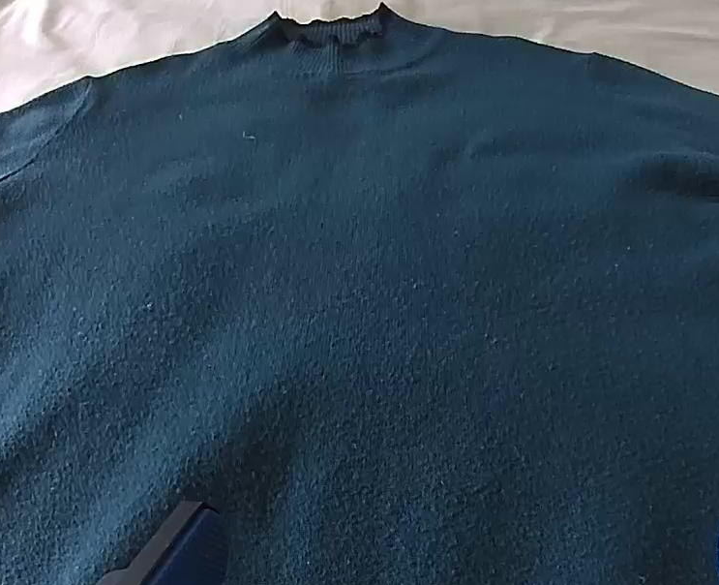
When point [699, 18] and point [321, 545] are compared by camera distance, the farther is point [699, 18].
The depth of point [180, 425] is 25 cm.
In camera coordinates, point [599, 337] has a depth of 28 cm.
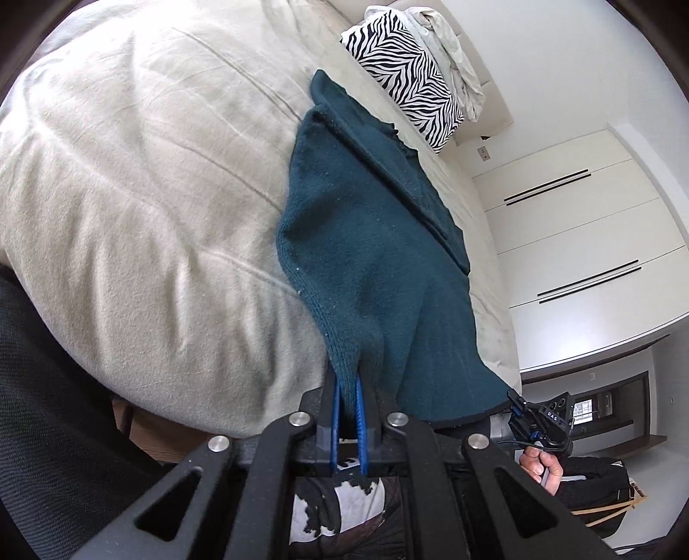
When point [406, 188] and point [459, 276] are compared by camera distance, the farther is point [459, 276].
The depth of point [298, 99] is 25 cm.
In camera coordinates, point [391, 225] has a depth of 34 cm.
